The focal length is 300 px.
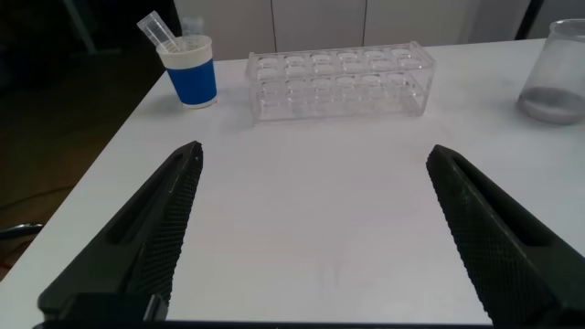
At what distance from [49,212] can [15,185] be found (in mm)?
389

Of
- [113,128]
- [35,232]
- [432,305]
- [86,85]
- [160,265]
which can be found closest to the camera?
[160,265]

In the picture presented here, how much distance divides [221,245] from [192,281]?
0.127ft

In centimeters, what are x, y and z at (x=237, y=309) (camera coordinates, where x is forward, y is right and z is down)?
(22.2, -3.8, 11.0)

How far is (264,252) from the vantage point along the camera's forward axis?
0.258 metres

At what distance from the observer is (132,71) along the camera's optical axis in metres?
2.550

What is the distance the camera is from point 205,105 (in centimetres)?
46.0

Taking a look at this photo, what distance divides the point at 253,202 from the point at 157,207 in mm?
222

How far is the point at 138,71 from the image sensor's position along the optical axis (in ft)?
8.340

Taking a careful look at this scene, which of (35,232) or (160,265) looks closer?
(160,265)

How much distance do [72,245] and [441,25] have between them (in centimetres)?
125.2

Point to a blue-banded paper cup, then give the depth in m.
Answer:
(190, 68), 0.411 m

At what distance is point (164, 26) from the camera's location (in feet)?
1.328

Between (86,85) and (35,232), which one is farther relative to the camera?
(86,85)

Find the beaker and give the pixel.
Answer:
[558, 68]

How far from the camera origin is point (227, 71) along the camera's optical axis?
0.558 metres

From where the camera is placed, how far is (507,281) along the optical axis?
0.074 meters

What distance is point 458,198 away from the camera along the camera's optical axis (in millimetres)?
97

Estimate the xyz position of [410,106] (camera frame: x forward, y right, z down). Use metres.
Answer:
(0.408, 0.171, -0.079)
